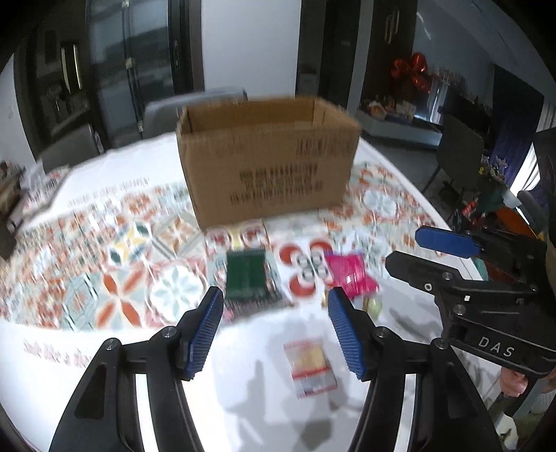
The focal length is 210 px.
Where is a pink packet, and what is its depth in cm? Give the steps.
Location: (348, 272)
Edges: (333, 279), (365, 267)
Apparent span = sqrt((365 - 333)^2 + (279 - 267)^2) = 34 px
Real span ≈ 4.1 cm
Distance = focal length * real span / apparent span = 210 * 4.1 / 34 = 25.3 cm
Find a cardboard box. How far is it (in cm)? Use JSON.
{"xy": [257, 159], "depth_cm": 24.1}
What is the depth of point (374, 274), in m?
0.274
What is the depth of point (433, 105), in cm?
212.3
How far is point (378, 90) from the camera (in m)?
1.911
